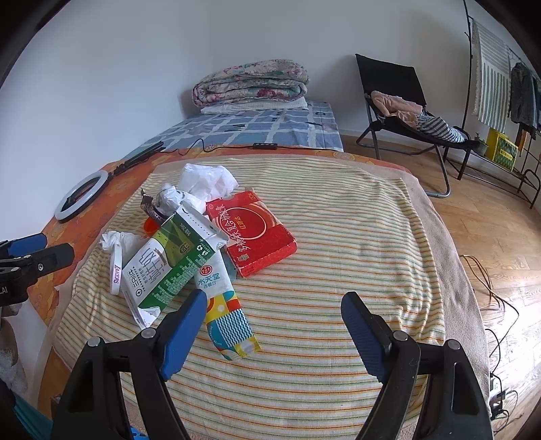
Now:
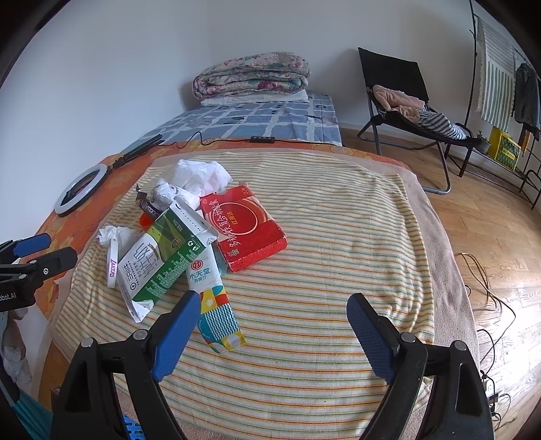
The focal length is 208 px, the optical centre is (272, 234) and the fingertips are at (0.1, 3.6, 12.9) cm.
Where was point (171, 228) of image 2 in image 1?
[179, 233]
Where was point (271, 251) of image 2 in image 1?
[281, 256]
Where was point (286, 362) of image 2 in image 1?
[301, 367]
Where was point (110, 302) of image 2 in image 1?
[114, 309]
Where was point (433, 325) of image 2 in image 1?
[444, 324]
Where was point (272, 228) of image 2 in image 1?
[281, 232]
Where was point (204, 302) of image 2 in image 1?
[215, 308]
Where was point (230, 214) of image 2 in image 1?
[238, 219]
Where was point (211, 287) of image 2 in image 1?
[221, 292]
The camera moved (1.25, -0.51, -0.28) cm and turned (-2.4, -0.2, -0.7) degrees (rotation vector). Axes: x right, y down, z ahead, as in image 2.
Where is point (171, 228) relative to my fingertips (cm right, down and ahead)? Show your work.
In image 1: (179, 233)
Lens distortion: small
Corrected for the turn = (179, 233) rotated by (2.4, 0.2, 0.7) degrees = (180, 223)
Shift in x = 180 - 171 = 9 px, too small to triangulate
Depth by eye ≈ 22.4 cm
Right of the camera ≈ -11.8 cm
Down from the camera ≈ -0.8 cm
Offset = (right, down, depth) - fingertips = (-11.8, -0.8, 22.4) - (0.1, 3.6, 12.9) = (-11.9, -4.4, 9.5) cm
Between the fingers? no
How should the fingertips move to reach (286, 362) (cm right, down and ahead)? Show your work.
In image 1: (301, 367)
Lens distortion: too large to triangulate
Depth by eye ≈ 17.1 cm
Right of the camera ≈ 1.3 cm
Down from the camera ≈ 12.1 cm
Offset = (right, down, depth) - fingertips = (1.3, 12.1, 17.1) - (0.1, 3.6, 12.9) = (1.2, 8.5, 4.2) cm
Between the fingers? no
